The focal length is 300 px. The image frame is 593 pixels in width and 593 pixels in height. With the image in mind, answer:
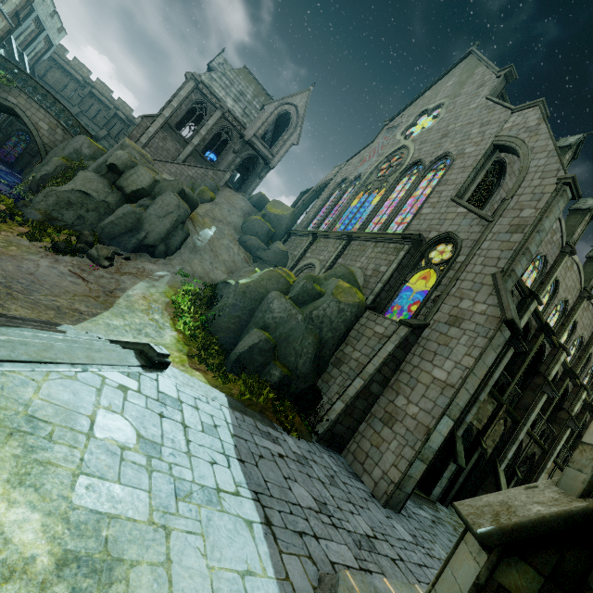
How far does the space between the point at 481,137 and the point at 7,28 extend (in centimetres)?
3670

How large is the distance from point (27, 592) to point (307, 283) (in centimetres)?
1241

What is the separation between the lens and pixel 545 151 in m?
13.4

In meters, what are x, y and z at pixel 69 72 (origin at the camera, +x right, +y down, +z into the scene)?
(-29.87, -29.39, 38.94)

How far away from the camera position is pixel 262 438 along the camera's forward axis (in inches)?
318

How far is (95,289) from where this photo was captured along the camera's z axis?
12.2m

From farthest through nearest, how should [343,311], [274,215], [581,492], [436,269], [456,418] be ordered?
[274,215]
[436,269]
[343,311]
[456,418]
[581,492]

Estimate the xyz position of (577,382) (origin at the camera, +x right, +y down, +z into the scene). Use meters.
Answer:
(20.50, 6.25, 21.61)

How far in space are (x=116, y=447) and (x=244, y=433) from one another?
3.80 meters

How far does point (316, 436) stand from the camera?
36.8 ft

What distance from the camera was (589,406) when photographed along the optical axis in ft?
76.3

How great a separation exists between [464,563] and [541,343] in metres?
19.2

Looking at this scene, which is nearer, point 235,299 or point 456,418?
point 456,418

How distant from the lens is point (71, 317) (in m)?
9.53

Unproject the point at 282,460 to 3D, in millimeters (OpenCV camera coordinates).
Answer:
(-369, 4221, 7609)

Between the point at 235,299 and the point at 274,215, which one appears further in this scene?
the point at 274,215

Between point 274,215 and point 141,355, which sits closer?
point 141,355

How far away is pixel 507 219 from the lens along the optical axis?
12.7 meters

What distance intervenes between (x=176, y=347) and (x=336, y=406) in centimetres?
674

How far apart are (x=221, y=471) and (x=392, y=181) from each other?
2179 centimetres

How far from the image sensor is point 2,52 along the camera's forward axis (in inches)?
1076

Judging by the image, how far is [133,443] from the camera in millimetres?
4582

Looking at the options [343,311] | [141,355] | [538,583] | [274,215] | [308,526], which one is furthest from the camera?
[274,215]
